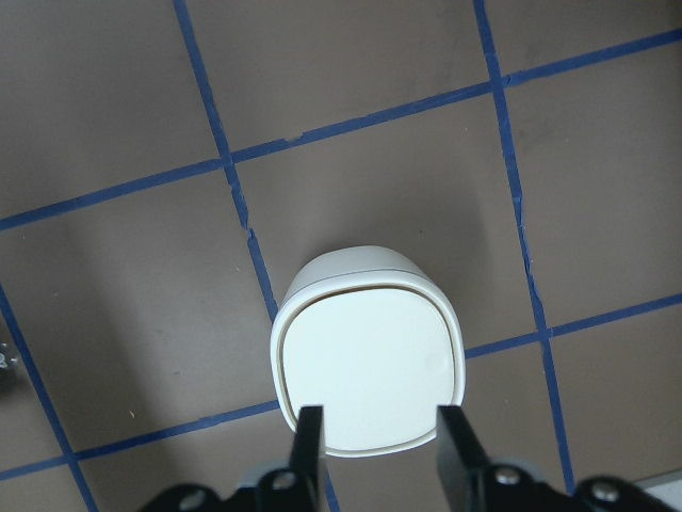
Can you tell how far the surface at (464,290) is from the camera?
46 centimetres from the camera.
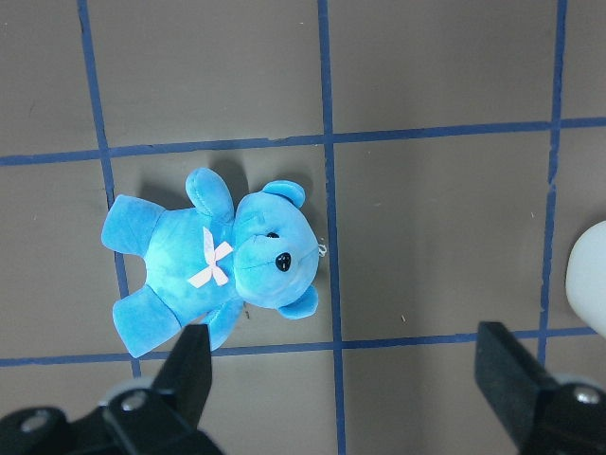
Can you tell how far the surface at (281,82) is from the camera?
45 centimetres from the camera.
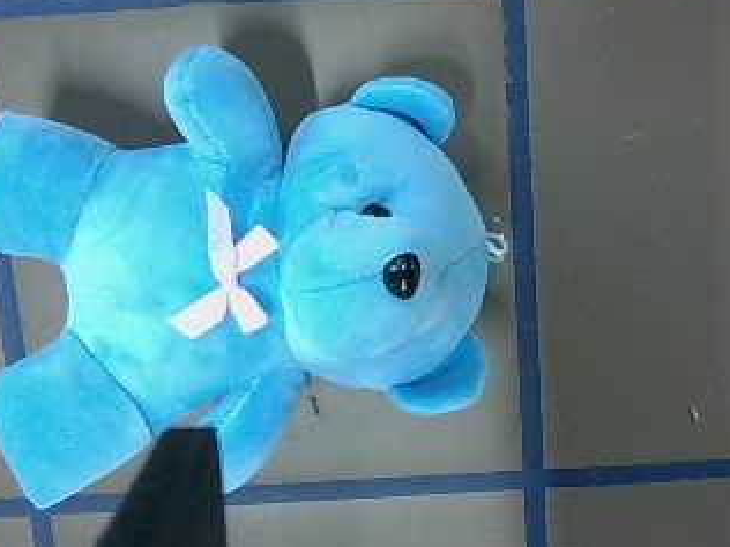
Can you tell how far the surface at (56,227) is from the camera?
43 centimetres from the camera.
